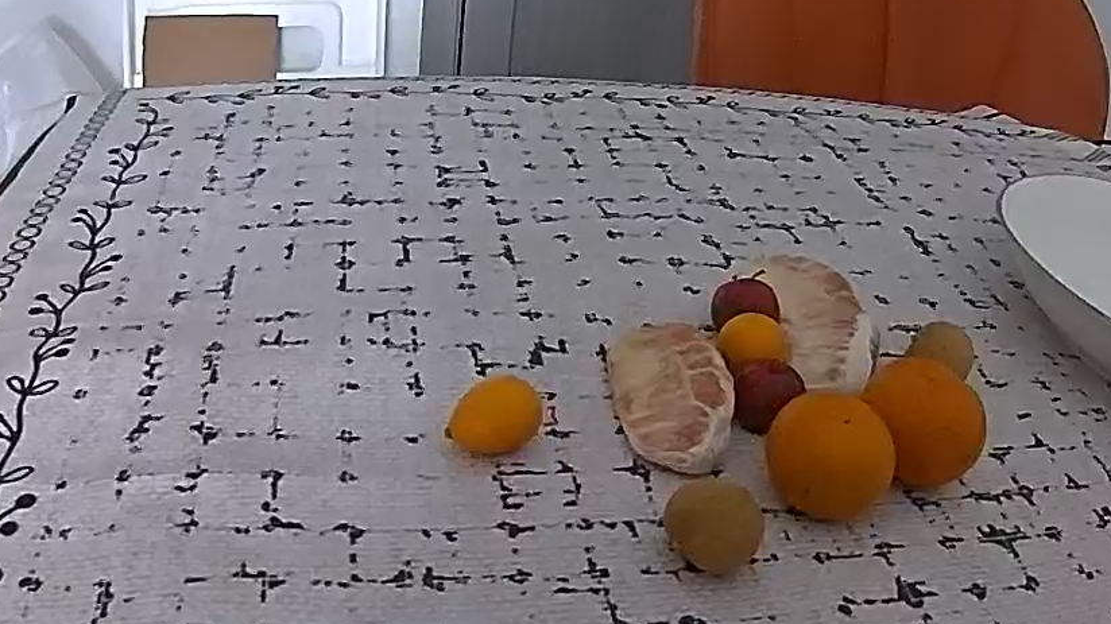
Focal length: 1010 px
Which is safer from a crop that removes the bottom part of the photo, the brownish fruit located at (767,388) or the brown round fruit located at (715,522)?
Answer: the brownish fruit
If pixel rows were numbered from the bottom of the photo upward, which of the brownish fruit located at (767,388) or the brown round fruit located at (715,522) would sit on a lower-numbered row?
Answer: the brown round fruit
